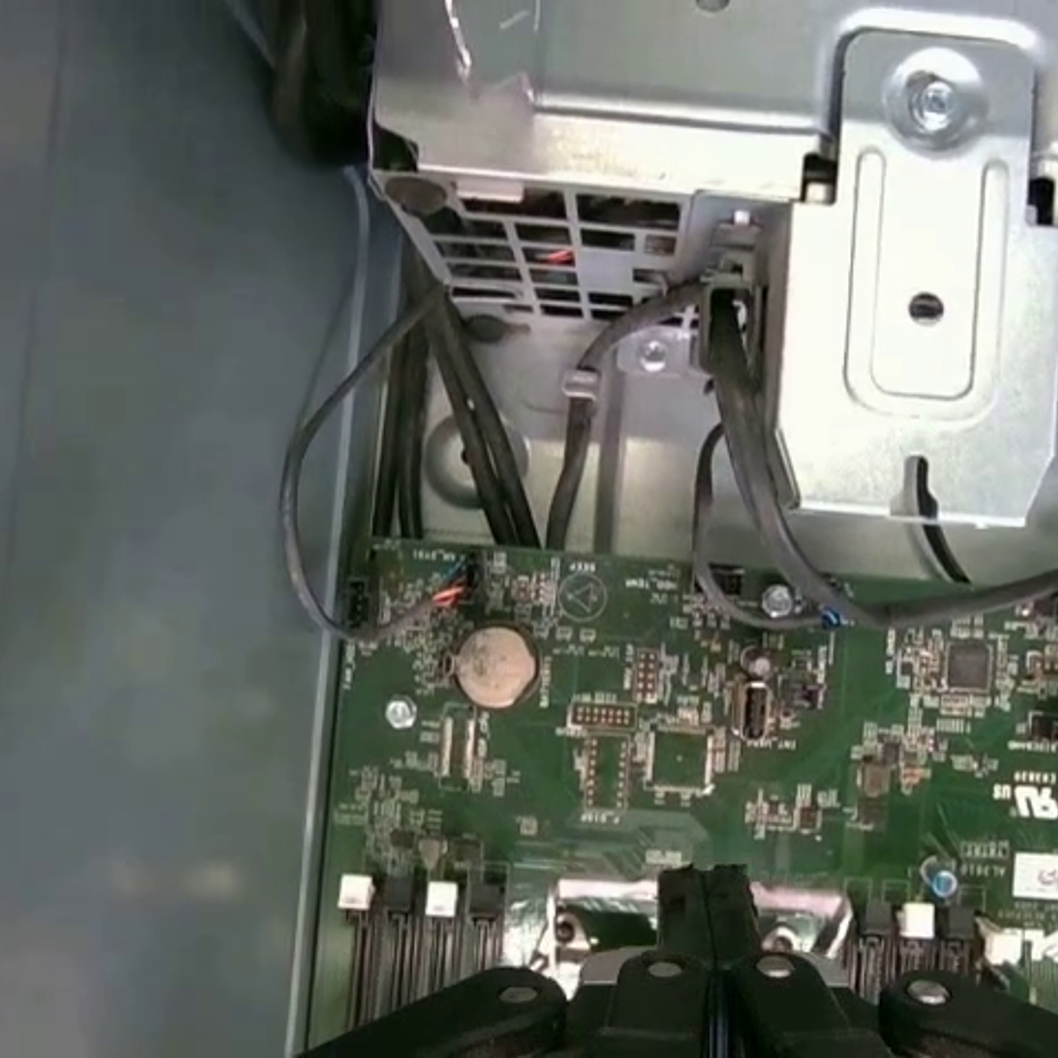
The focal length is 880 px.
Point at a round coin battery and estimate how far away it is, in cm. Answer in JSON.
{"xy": [494, 657], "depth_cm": 21.9}
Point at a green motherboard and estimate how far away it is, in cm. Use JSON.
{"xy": [832, 728], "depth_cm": 22.7}
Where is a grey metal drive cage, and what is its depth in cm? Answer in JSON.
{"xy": [922, 287], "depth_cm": 14.8}
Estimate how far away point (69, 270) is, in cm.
11.0
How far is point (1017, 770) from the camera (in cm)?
22.8
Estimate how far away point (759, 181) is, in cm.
15.1
